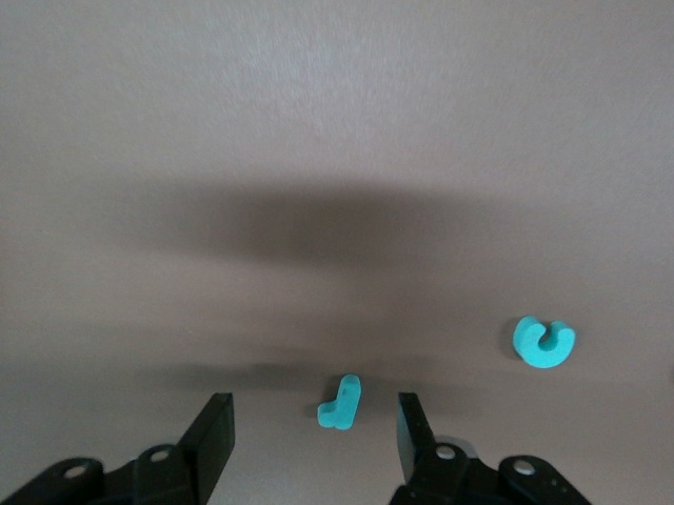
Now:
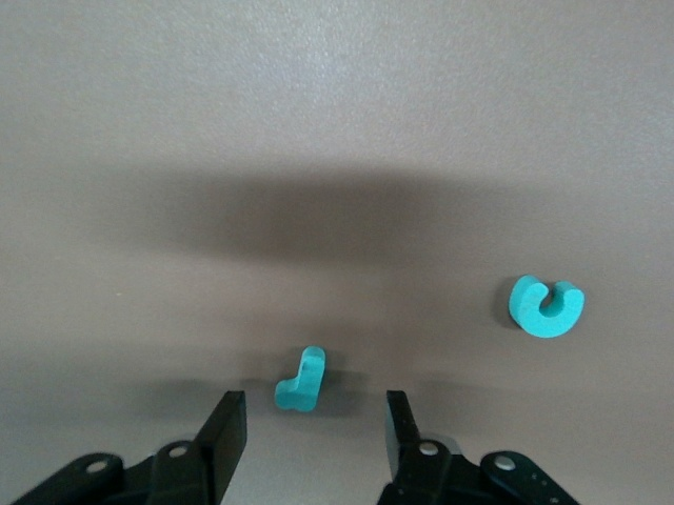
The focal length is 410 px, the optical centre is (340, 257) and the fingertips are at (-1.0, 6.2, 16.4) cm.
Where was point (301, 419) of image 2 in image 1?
[338, 435]
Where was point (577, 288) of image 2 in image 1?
[569, 327]
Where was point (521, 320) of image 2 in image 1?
[523, 353]
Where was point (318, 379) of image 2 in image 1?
[355, 402]
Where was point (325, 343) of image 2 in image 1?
[360, 372]
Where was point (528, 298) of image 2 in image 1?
[528, 336]
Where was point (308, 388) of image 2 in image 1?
[346, 409]
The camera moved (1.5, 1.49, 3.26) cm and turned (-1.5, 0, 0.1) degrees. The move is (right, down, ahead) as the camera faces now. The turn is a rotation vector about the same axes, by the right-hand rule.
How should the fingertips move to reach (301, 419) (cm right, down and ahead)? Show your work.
Same point in image 1: (338, 435)
Lens distortion: small
Without the rotation = (338, 435) rotated by (1.5, 0, -0.1) degrees = (338, 422)
Parallax in x = 338 - 301 = 37 px
Pixels from centre = 338 - 340 = -2 px
Depth = (focal length * move right - pixels from centre * move ahead) / parallax = (410 * 1.5 - (-2) * 3.26) / 37 = (615 - (-6.52)) / 37 = 621.52 / 37 = 16.8 cm
Right of the camera = (x - centre x) * depth / focal length = (301 - 340) * 16.8 / 410 = -1.6 cm
Down from the camera = (y - centre y) * depth / focal length = (419 - 257) * 16.8 / 410 = 6.6 cm
From the fingertips = (right, down, depth) - fingertips = (-1.6, 6.6, 16.8) - (-1.0, 6.2, 16.4) = (-0.6, 0.4, 0.4) cm
Is that point where the fingertips would close? yes
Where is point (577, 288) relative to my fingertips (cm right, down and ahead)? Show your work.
Same point in image 1: (569, 327)
Lens distortion: small
Without the rotation = (569, 327) rotated by (1.5, 0, -0.1) degrees = (568, 316)
Parallax in y = 316 - 288 = 28 px
Pixels from centre = 316 - 257 = 59 px
Depth = (focal length * move down - pixels from centre * move ahead) / parallax = (410 * 1.49 - 59 * 3.26) / 28 = (610.9 - 192.34) / 28 = 418.56 / 28 = 14.9 cm
Right of the camera = (x - centre x) * depth / focal length = (577 - 340) * 14.9 / 410 = 8.6 cm
Down from the camera = (y - centre y) * depth / focal length = (288 - 257) * 14.9 / 410 = 1.1 cm
From the fingertips = (right, down, depth) - fingertips = (8.6, 1.1, 14.9) - (-1.0, 6.2, 16.4) = (9.6, -5.1, -1.5) cm
Is that point where the fingertips would close? no
